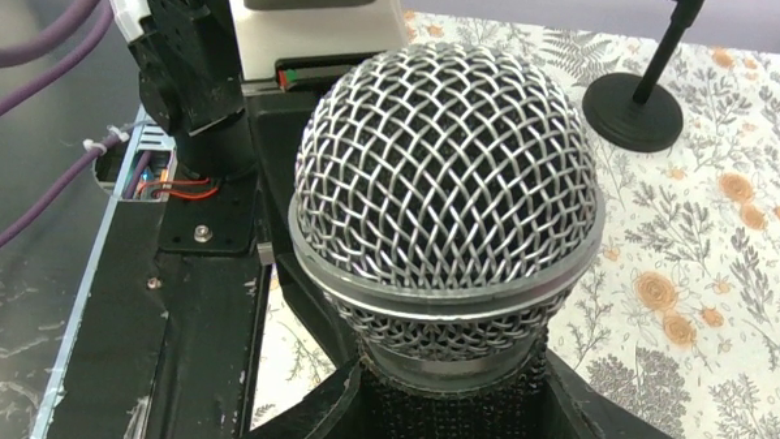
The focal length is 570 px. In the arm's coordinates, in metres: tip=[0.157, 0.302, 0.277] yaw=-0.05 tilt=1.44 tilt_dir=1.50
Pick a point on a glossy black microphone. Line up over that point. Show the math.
Glossy black microphone: at (449, 206)
Where the gripper would land: (458, 359)
Error right in the image ≈ -0.012 m
Error up in the image ≈ -0.013 m, ignoring height (the point only appears above the landing spot because of the viewpoint)
Image right, in the arm's axes = (cos(yaw), sin(yaw)) = (cos(-0.05), sin(-0.05)) = (0.999, -0.050)
Image up, in the arm's axes = (-sin(yaw), cos(yaw)) = (0.050, 0.999)
Move = error right × image right + error up × image up = -0.012 × (0.999, -0.050) + (-0.013) × (0.050, 0.999) = (-0.013, -0.012) m
Goal = tip + move = (0.157, 0.302) + (-0.013, -0.012) = (0.144, 0.290) m
Length of the move = √((-0.013)² + (-0.012)²) = 0.018 m
Lined up already (within 0.02 m)? 0.018 < 0.02, so yes
